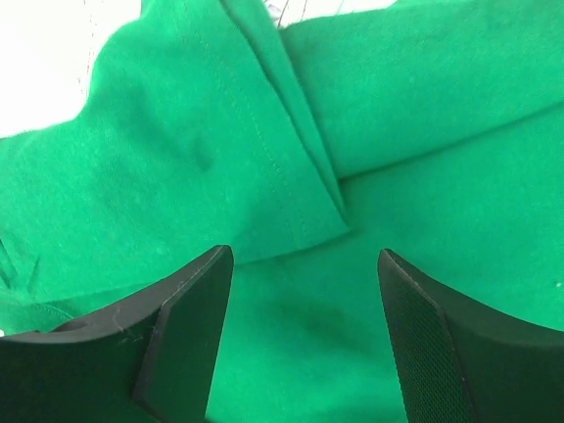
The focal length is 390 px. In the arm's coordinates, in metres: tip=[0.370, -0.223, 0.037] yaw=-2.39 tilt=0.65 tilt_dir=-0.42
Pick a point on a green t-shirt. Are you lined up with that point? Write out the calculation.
Green t-shirt: pixel (443, 127)
Where the gripper would land if lowered vertically: (309, 245)
Offset right in the picture: about 0.048 m
Offset up in the picture: about 0.050 m
Picture right, in the arm's axes = (cos(yaw), sin(yaw)) = (cos(-2.39), sin(-2.39)) = (-0.731, -0.683)
Picture up, in the arm's axes = (-sin(yaw), cos(yaw)) = (0.683, -0.731)
Move = offset right * picture right + offset up * picture up = 0.048 * (-0.731, -0.683) + 0.050 * (0.683, -0.731) = (-0.001, -0.069) m
New position = tip + move = (0.370, -0.223) + (-0.001, -0.069) = (0.369, -0.292) m
Length of the move = sqrt((-0.001)^2 + (-0.069)^2) = 0.069 m
Lined up (within 0.02 m)? 0.069 >= 0.02, so no
